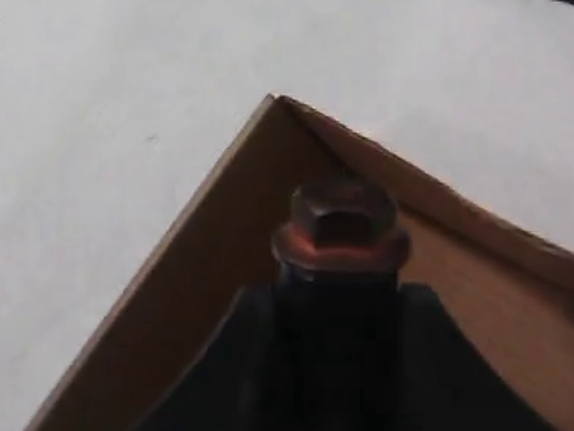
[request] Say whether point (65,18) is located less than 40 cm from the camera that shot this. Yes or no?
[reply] Yes
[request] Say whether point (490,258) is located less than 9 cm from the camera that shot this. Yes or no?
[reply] No
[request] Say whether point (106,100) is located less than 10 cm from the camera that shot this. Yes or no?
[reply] No
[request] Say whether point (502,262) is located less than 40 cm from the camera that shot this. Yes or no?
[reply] Yes
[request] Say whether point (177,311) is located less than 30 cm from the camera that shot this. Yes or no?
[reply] Yes
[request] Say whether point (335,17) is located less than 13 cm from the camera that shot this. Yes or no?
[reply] No
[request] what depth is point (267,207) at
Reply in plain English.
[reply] The z-distance from the camera to point (267,207) is 20.2 cm.
